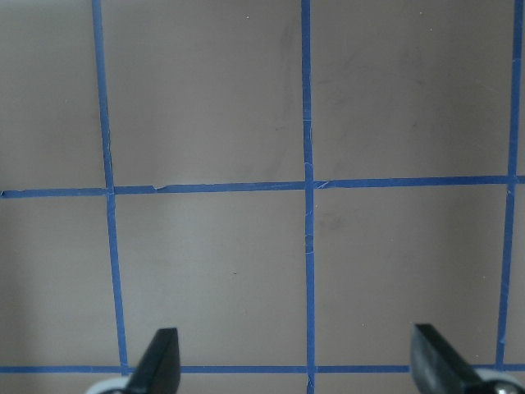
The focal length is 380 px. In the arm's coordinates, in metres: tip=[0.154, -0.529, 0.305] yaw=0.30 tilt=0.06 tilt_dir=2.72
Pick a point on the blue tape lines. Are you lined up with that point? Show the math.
Blue tape lines: at (308, 185)
Where the gripper would land: (286, 226)
Gap right in the picture ≈ 0.026 m
Gap up in the picture ≈ 0.050 m
Picture right, in the arm's axes = (cos(yaw), sin(yaw)) = (cos(0.30), sin(0.30)) = (0.955, 0.296)
Picture up, in the arm's axes = (-sin(yaw), cos(yaw)) = (-0.296, 0.955)
Move = gap right * picture right + gap up * picture up = 0.026 * (0.955, 0.296) + 0.050 * (-0.296, 0.955) = (0.010, 0.055) m
New position = tip + move = (0.154, -0.529) + (0.010, 0.055) = (0.164, -0.474) m
Distance to move = sqrt(0.010^2 + 0.055^2) = 0.056 m
Lined up (within 0.02 m)? 0.056 >= 0.02, so no
